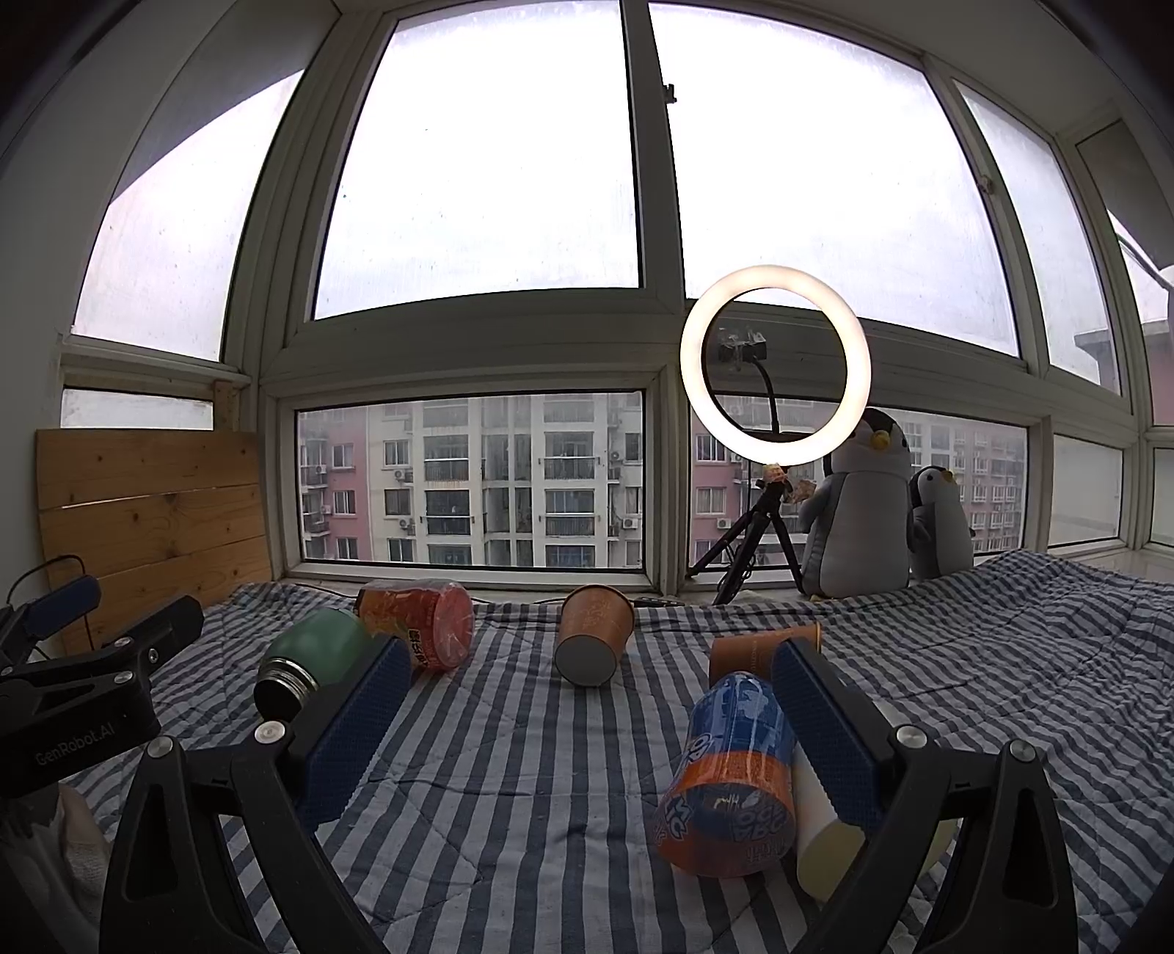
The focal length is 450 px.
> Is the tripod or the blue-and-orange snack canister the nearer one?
the blue-and-orange snack canister
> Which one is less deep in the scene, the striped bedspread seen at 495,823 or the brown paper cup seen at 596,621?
the striped bedspread
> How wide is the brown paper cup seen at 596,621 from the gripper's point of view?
about 5.9 centimetres
